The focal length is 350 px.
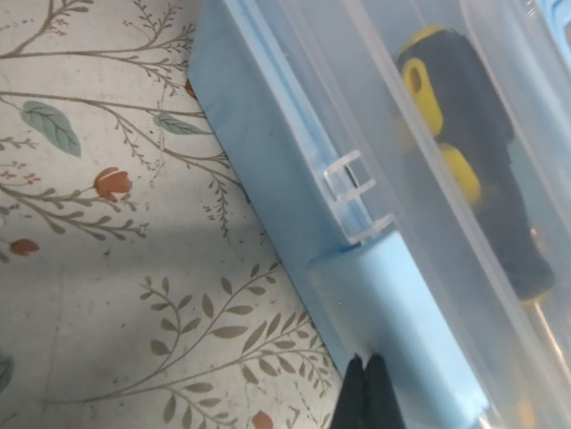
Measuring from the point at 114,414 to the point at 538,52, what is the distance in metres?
0.15

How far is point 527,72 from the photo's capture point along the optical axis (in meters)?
0.06

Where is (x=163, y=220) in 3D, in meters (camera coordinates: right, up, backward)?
(-0.045, -0.001, -0.152)

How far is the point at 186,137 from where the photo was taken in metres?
0.16

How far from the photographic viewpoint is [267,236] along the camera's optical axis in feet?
0.55

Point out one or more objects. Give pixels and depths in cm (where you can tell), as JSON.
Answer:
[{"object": "blue latch", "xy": [394, 314], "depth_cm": 8.6}, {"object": "screwdriver", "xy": [469, 109]}]

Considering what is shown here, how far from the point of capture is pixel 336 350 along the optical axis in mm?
154

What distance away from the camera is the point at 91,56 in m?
0.16

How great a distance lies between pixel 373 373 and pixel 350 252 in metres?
0.03

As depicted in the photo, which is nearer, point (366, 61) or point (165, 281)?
point (366, 61)

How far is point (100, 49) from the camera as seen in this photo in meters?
0.16

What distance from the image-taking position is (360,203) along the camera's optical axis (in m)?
0.09

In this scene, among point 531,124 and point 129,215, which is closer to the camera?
point 531,124

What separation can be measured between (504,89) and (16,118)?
15.8cm

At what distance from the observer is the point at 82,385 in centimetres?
13.3

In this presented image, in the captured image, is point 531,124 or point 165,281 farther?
point 165,281

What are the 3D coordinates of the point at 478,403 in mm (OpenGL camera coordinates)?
(48, -44, -83)

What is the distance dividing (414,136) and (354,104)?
1.8 centimetres
